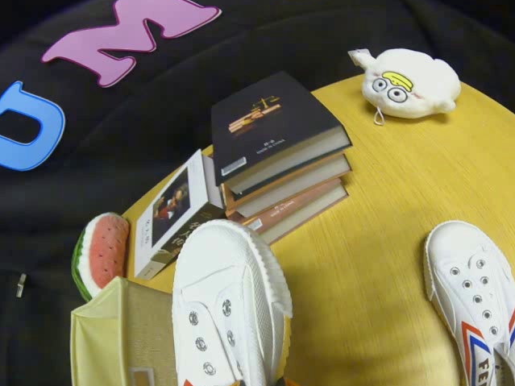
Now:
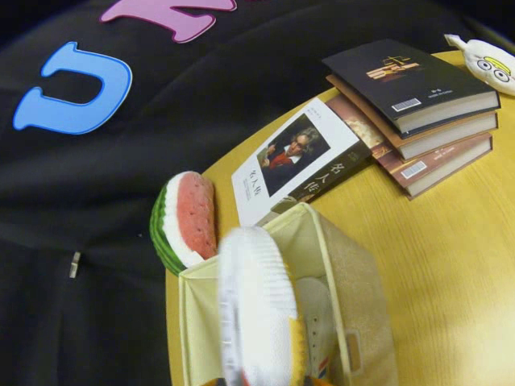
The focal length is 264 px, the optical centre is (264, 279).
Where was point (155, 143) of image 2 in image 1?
[86, 181]
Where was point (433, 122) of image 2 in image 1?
[268, 177]
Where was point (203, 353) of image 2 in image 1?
[87, 373]
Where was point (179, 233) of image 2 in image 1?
[89, 272]
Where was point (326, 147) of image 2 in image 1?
[188, 205]
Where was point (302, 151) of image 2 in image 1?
[175, 207]
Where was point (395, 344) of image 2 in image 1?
hidden
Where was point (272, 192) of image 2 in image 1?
[153, 243]
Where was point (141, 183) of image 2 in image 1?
[74, 217]
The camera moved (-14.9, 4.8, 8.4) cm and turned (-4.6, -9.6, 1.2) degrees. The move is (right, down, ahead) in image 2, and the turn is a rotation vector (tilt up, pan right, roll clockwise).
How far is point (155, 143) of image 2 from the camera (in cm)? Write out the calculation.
In image 1: (86, 181)
Lens distortion: too large to triangulate
Depth ≈ 63.1 cm
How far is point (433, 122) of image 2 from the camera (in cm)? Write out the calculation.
In image 1: (268, 177)
Lens distortion: too large to triangulate
Depth ≈ 20.4 cm
